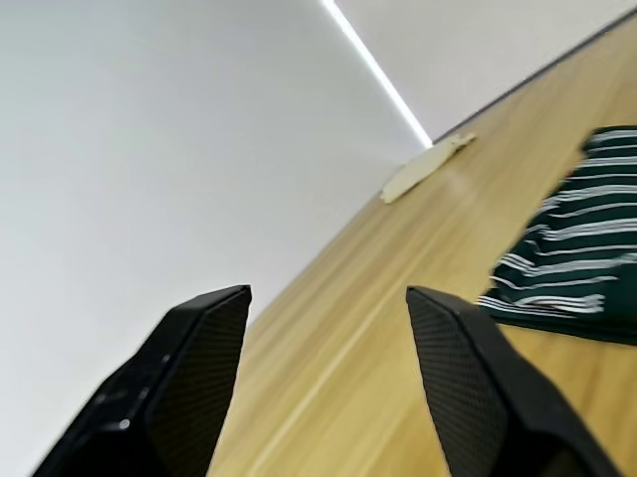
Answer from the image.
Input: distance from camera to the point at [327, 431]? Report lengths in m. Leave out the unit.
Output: 0.26
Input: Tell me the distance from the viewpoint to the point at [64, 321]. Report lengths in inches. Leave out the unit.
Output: 19
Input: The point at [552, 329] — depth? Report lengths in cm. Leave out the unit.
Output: 18
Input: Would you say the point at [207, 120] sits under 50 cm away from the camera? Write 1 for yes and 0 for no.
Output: 0
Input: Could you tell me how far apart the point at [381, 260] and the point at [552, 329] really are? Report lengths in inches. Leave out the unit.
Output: 11
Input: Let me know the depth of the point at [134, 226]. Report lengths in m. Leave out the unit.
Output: 0.53
